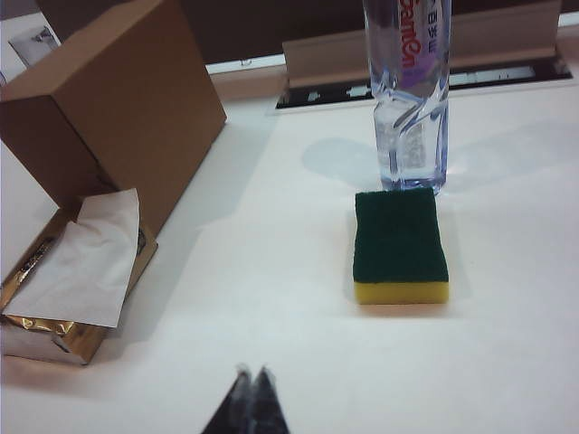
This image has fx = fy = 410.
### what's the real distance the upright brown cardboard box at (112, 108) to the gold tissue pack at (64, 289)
16.9 cm

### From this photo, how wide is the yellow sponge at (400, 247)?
6.7 cm

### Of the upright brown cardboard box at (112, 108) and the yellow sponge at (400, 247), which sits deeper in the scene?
The upright brown cardboard box

